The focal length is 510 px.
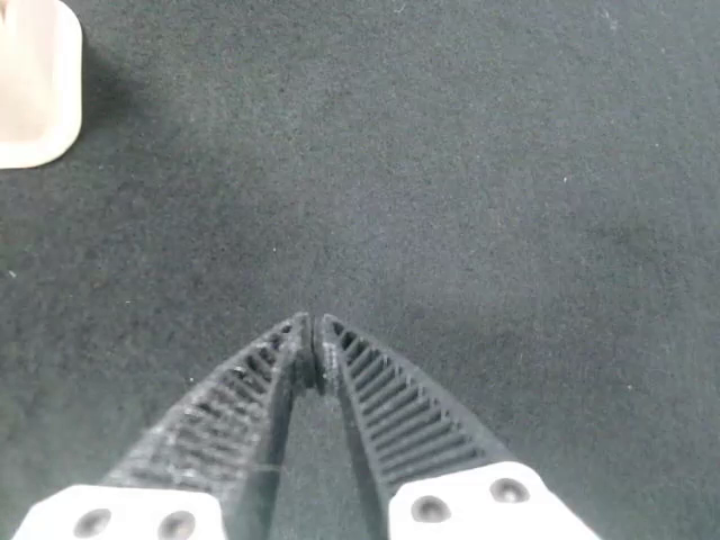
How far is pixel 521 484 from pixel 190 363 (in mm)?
123

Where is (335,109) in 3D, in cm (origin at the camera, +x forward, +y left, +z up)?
(20.7, 0.7, 6.2)

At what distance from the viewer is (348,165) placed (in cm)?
20.1

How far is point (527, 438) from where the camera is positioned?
0.179 meters

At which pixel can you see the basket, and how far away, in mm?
(35, 89), 169 mm

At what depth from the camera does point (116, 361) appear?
170mm

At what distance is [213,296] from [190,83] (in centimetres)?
8.7

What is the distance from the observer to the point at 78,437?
16.2 centimetres

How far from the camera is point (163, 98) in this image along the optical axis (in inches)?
7.84

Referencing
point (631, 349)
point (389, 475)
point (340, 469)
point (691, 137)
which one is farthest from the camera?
point (691, 137)

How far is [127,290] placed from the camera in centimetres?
17.7

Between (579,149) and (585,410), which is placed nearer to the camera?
(585,410)

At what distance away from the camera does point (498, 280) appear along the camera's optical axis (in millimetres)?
195

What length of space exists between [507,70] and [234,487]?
0.205 m

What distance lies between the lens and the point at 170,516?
2.87 inches

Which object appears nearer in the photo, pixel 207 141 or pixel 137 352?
pixel 137 352

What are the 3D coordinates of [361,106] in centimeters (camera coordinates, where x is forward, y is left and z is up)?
(20.9, -0.3, 6.4)
